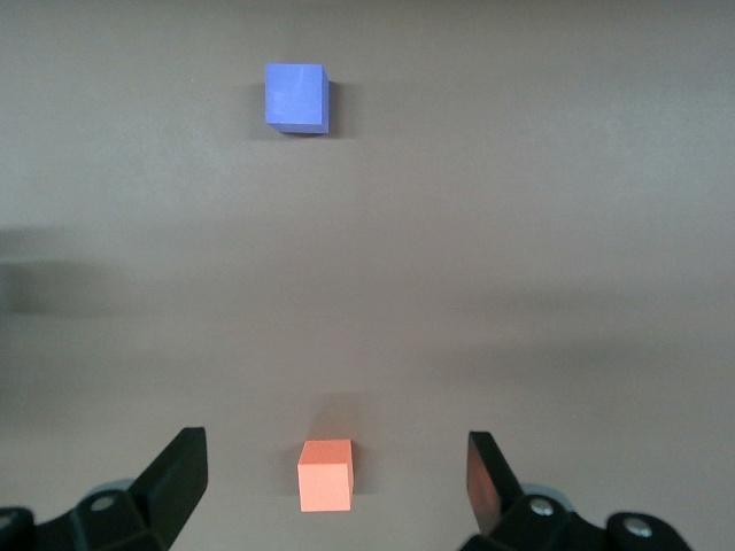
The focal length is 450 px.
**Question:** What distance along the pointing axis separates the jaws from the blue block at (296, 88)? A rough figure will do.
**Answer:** 0.32 meters.

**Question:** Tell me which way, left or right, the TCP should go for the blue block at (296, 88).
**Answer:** Left.

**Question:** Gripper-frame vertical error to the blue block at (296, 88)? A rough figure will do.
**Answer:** 0.22 meters up.

